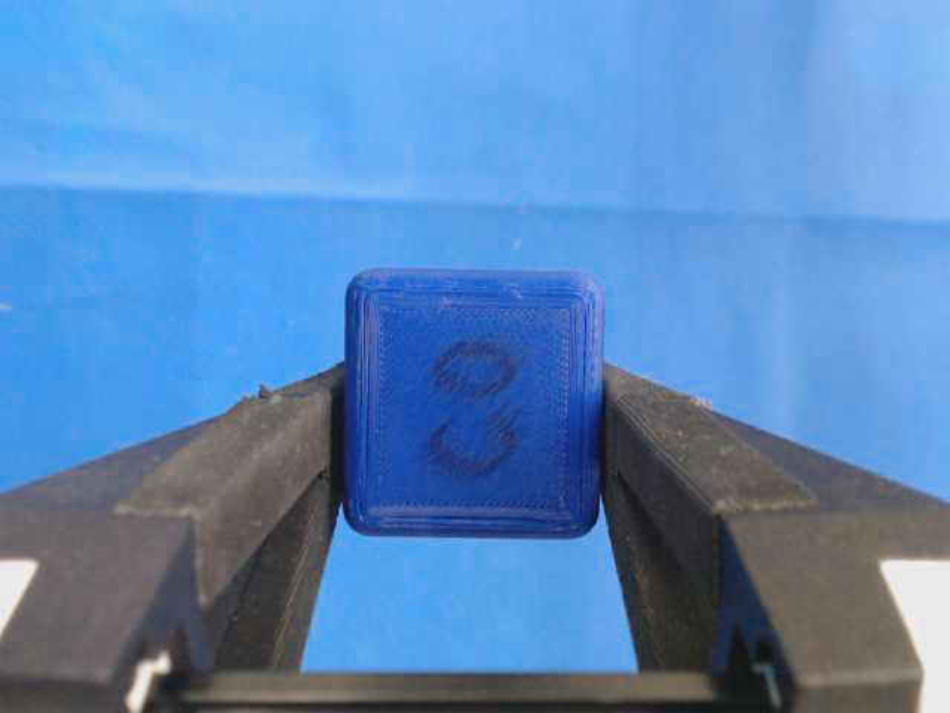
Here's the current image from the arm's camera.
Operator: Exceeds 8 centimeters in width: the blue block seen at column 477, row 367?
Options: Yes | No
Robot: No
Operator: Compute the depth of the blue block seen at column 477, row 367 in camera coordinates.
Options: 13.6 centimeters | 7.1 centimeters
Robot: 13.6 centimeters
